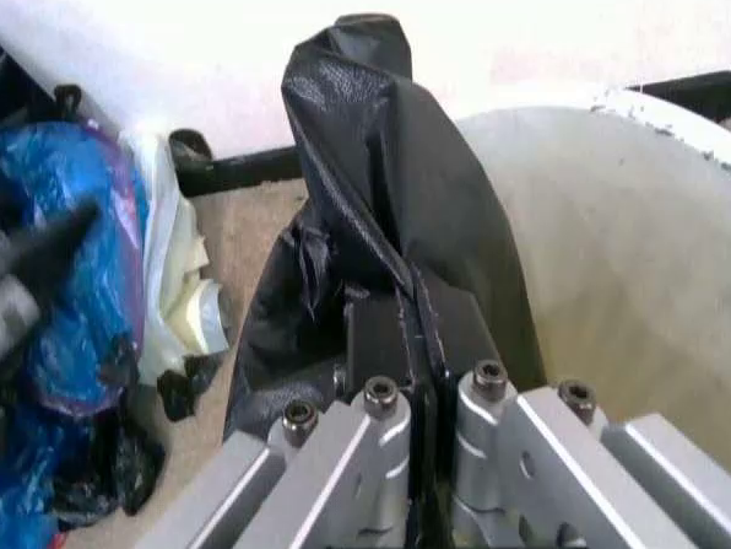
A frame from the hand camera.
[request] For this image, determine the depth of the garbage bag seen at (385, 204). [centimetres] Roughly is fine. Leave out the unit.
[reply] 13
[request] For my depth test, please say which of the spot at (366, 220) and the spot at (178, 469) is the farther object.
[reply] spot at (178, 469)
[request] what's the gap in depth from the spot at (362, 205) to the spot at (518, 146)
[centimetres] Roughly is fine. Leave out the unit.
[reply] 11
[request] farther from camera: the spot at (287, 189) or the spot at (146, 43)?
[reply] spot at (287, 189)
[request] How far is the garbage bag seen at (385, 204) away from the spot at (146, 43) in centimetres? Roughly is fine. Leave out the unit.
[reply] 51
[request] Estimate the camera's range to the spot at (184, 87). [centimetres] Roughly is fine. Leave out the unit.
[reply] 55
